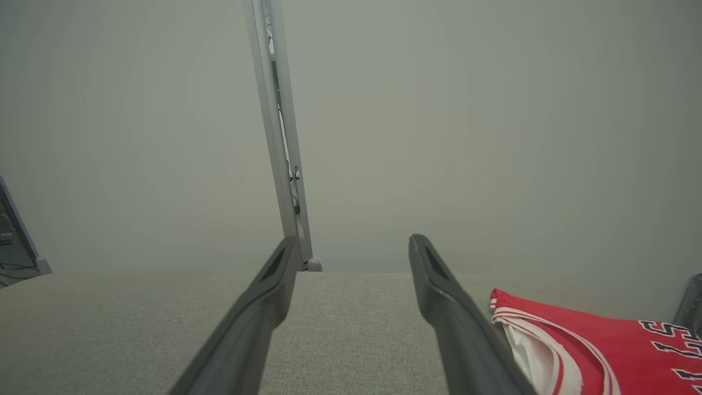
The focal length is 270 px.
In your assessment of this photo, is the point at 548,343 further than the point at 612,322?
No

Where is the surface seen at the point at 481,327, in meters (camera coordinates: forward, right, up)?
(0.065, 0.032, -0.026)

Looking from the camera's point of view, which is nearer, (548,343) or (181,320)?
(548,343)

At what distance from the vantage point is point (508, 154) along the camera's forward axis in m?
0.586

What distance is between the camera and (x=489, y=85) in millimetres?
547

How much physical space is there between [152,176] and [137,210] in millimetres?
134

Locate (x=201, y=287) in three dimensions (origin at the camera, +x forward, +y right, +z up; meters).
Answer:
(0.418, -0.232, -0.107)

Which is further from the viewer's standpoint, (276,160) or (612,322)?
(276,160)

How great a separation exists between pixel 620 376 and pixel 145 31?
0.978m

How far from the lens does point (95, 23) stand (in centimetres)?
61.3

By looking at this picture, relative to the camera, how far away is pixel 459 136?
591 mm

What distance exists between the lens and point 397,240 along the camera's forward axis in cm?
70.0

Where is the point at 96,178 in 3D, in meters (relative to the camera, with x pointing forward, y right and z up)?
(0.767, -0.739, 0.118)

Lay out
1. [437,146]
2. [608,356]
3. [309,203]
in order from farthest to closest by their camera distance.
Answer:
1. [309,203]
2. [437,146]
3. [608,356]

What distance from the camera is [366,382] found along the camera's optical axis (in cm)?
24.0

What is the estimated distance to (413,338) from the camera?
0.947 ft

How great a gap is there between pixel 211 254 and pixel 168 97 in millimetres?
429

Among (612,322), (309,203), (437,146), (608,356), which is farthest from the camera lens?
(309,203)

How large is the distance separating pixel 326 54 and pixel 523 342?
2.009 feet

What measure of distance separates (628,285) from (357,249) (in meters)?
0.676

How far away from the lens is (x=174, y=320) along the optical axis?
33.6 cm

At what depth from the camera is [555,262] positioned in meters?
0.648

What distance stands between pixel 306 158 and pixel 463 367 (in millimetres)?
646
